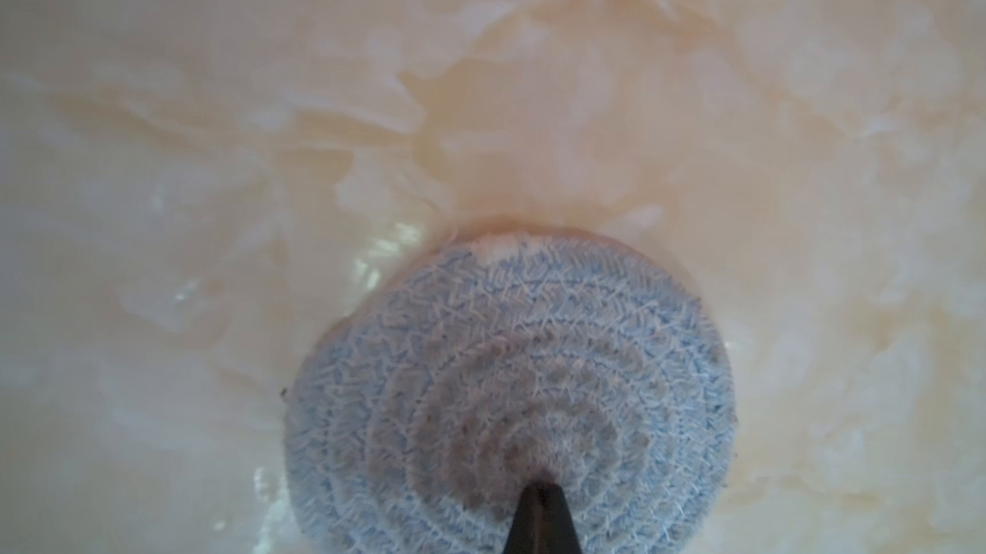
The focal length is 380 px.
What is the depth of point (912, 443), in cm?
12.2
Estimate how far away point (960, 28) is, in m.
0.09
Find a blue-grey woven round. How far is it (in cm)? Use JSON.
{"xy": [536, 360], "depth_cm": 8.7}
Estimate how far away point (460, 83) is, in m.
0.08
